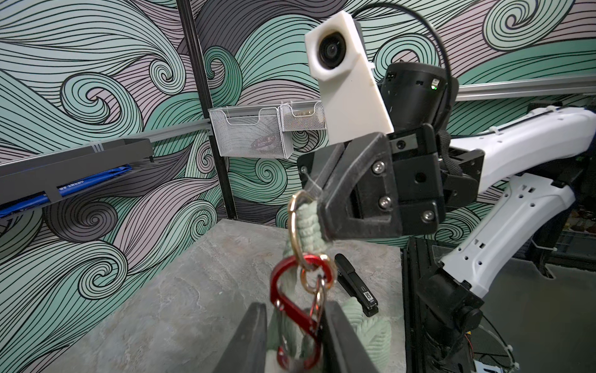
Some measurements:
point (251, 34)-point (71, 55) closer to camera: Point (71, 55).
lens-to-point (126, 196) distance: 59.2 centimetres.
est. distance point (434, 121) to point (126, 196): 73.3 centimetres.
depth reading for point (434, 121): 20.8 centimetres.
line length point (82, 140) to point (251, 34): 52.4 centimetres.
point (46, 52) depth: 43.9 centimetres.
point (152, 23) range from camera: 62.1 centimetres.
